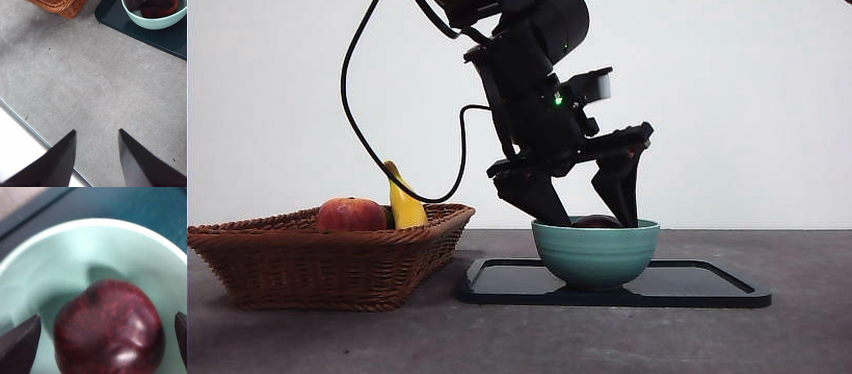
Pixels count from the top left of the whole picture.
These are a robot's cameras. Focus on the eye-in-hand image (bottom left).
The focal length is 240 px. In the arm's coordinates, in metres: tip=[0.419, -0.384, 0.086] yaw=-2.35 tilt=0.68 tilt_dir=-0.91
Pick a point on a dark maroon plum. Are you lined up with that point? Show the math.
Dark maroon plum: at (109, 334)
Spot straight below the gripper: (110, 320)
Offset right in the image ≈ -0.001 m
Offset up in the image ≈ -0.007 m
Image right, in the arm's axes = (cos(yaw), sin(yaw)) = (cos(-2.35), sin(-2.35)) = (-0.703, -0.711)
Image up, in the arm's axes = (-sin(yaw), cos(yaw)) = (0.711, -0.703)
Move = offset right × image right + offset up × image up = -0.001 × (-0.703, -0.711) + (-0.007) × (0.711, -0.703) = (-0.004, 0.006) m
Goal = tip + move = (0.419, -0.384) + (-0.004, 0.006) = (0.415, -0.378) m
Length of the move = √((-0.004)² + 0.006²) = 0.007 m
Lined up (within 0.02 m)? 0.007 < 0.02, so yes
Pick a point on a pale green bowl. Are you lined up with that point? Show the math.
Pale green bowl: at (184, 278)
Spot straight below the gripper: (110, 320)
Offset right in the image ≈ 0.040 m
Offset up in the image ≈ 0.021 m
Image right, in the arm's axes = (cos(yaw), sin(yaw)) = (cos(-2.35), sin(-2.35)) = (-0.703, -0.711)
Image up, in the arm's axes = (-sin(yaw), cos(yaw)) = (0.711, -0.703)
Move = offset right × image right + offset up × image up = 0.040 × (-0.703, -0.711) + 0.021 × (0.711, -0.703) = (-0.013, -0.043) m
Goal = tip + move = (0.419, -0.384) + (-0.013, -0.043) = (0.406, -0.427) m
Length of the move = √((-0.013)² + (-0.043)²) = 0.045 m
Lined up (within 0.02 m)? 0.045 ≥ 0.02, so no
